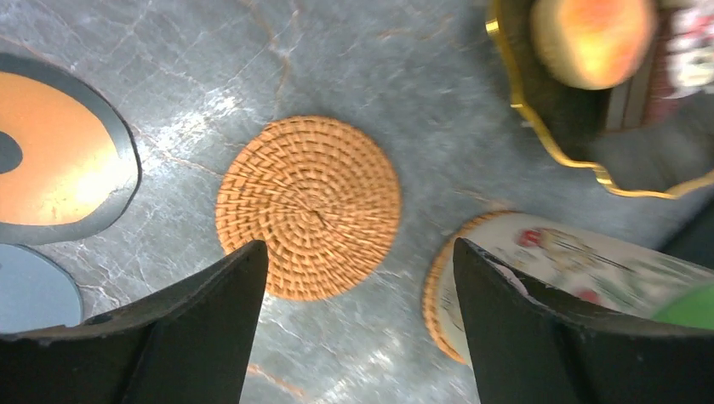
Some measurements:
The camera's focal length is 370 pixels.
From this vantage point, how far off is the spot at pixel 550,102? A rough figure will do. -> ~21 centimeters.
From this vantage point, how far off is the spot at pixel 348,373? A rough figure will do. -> ~23 centimeters.
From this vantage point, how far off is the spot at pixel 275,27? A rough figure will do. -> ~18 centimeters.
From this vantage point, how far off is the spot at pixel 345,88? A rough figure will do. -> ~19 centimeters.
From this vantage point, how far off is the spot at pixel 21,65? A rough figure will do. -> ~16 centimeters.
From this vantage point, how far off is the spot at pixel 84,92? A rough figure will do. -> ~16 centimeters.
